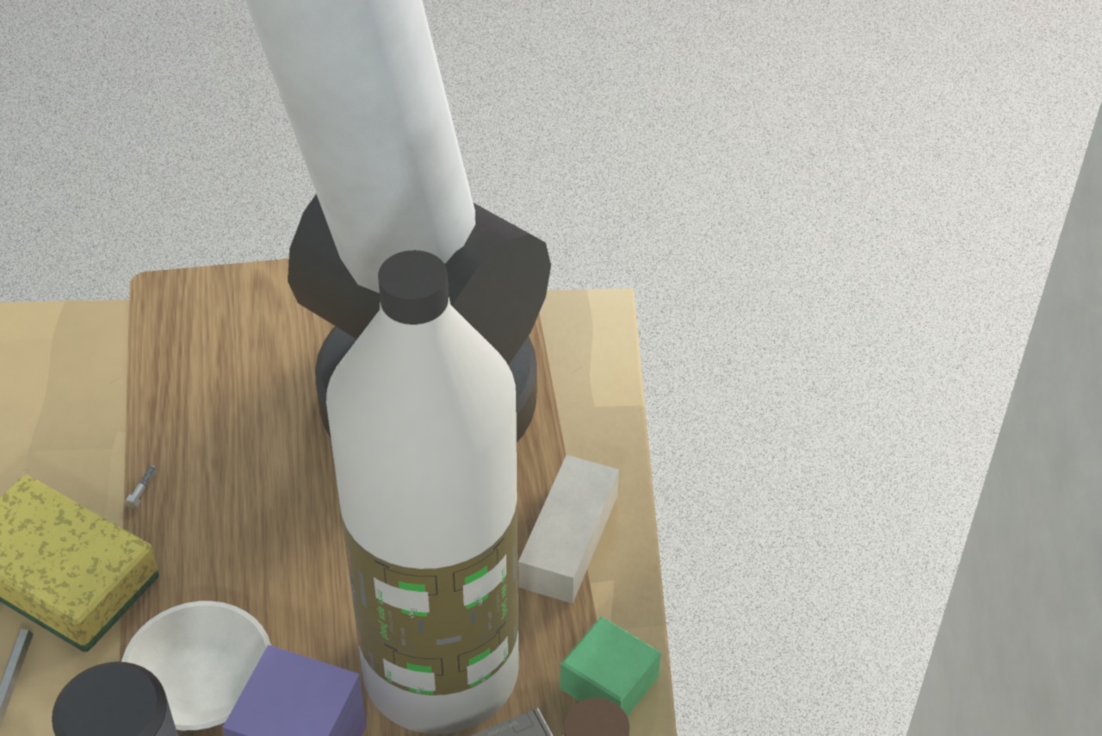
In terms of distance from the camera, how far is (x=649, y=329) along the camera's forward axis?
2.146 meters

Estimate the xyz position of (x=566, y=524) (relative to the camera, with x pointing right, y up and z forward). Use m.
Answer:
(0.009, -0.091, 1.026)

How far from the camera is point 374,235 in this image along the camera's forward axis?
94.3 cm

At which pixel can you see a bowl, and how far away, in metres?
[200,658], 0.989 metres

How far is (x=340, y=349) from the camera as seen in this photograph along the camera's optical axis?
1104 millimetres

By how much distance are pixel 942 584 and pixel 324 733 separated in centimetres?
113.3

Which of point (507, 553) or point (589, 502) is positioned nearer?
point (507, 553)

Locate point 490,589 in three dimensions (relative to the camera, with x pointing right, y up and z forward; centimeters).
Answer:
(-3.0, -11.1, 88.2)

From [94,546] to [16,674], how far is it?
8.2cm

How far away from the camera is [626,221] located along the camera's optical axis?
227.4 cm

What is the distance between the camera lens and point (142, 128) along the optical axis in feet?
7.834

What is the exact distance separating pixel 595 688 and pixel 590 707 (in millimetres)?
142

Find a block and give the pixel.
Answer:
(568, 529)

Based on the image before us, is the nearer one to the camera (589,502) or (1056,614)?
(589,502)

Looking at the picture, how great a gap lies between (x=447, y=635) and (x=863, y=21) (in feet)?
6.093

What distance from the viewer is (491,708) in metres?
0.964

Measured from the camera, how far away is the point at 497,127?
2395 mm

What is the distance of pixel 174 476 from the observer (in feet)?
3.545

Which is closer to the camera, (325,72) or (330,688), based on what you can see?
(325,72)
